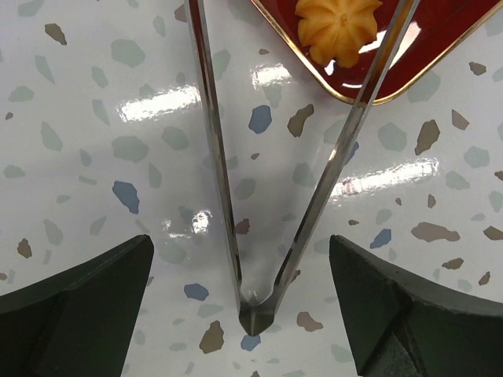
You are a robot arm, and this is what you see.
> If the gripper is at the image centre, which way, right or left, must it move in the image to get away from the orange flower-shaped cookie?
Left
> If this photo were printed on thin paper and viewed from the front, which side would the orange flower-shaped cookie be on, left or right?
Right
